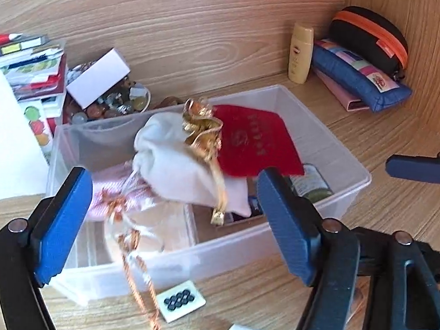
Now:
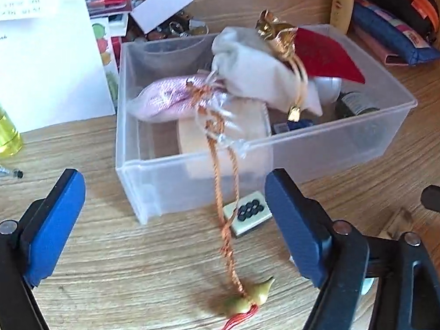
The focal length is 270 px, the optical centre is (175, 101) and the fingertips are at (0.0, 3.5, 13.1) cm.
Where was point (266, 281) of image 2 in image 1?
out of view
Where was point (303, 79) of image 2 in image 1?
[223, 187]
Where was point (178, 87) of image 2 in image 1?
[98, 192]
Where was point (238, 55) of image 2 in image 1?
[155, 159]
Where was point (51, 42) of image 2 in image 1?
out of view
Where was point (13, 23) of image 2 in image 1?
out of view
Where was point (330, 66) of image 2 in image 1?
[263, 157]
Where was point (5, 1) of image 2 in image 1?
out of view
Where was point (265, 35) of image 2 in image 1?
[188, 130]
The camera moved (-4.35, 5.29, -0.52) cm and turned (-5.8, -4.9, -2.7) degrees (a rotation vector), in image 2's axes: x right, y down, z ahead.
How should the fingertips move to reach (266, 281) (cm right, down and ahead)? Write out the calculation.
Same point in image 1: out of view, so can't triangulate
Depth ≈ 14.3 cm
Right of the camera ≈ 6.1 cm
Down from the camera ≈ 12.0 cm
Offset = (right, down, depth) − fingertips = (6.1, 12.0, 14.3) − (0.0, 3.5, 13.1) = (6.1, 8.5, 1.2) cm
Between the fingers? no
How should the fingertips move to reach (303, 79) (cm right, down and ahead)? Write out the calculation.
Same point in image 1: (223, 187)
Lens distortion: large, but it has little effect on this depth
Corrected for the turn = (223, 187) rotated by (5.8, 4.9, 2.7) degrees = (242, 162)
Parallax in y = 162 − 79 = 83 px
Pixels from centre = 162 − 101 = 61 px
Depth = (focal length × move down − pixels from centre × move ahead) ÷ parallax = (270 × 5.29 − 61 × (-0.52)) ÷ 83 = (1428.3 − (-31.72)) ÷ 83 = 1460.02 ÷ 83 = 17.6 cm
Right of the camera ≈ 9.1 cm
Down from the camera ≈ -1.5 cm
Offset = (right, down, depth) − fingertips = (9.1, -1.5, 17.6) − (0.0, 3.5, 13.1) = (9.1, -5.0, 4.5) cm
Between the fingers? no
